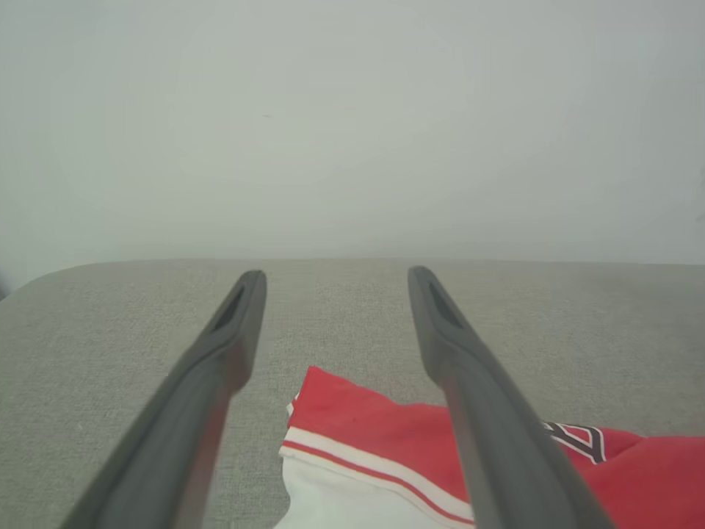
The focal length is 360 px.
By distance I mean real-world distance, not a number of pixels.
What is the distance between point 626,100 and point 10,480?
0.870 m

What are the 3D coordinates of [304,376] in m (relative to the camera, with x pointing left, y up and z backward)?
(0.039, -0.091, -0.297)

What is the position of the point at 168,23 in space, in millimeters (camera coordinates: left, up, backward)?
(263, 344, -494)

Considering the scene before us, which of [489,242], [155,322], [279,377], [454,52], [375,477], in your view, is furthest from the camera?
[489,242]

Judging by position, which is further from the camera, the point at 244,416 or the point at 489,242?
the point at 489,242

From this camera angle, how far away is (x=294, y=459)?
0.236 meters

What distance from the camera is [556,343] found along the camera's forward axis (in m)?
0.341

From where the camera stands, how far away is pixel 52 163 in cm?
58.4

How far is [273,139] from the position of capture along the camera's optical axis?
581mm

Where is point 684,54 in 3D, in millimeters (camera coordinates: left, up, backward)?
(-544, 343, -546)

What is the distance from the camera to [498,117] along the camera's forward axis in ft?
1.910

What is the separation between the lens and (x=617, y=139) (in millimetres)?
612

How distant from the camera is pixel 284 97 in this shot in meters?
0.550

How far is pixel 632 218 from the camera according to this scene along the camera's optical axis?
2.264ft

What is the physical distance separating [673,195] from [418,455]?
2.536 feet

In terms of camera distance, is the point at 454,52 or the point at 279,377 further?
the point at 454,52

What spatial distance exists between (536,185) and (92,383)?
692 millimetres

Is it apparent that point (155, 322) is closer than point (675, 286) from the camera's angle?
Yes

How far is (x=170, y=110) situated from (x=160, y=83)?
0.040m

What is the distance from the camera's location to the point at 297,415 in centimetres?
25.4

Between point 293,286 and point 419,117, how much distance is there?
1.166 feet

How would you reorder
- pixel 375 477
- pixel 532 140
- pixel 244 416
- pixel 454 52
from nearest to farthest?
pixel 375 477, pixel 244 416, pixel 454 52, pixel 532 140

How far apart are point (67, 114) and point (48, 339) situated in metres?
0.408
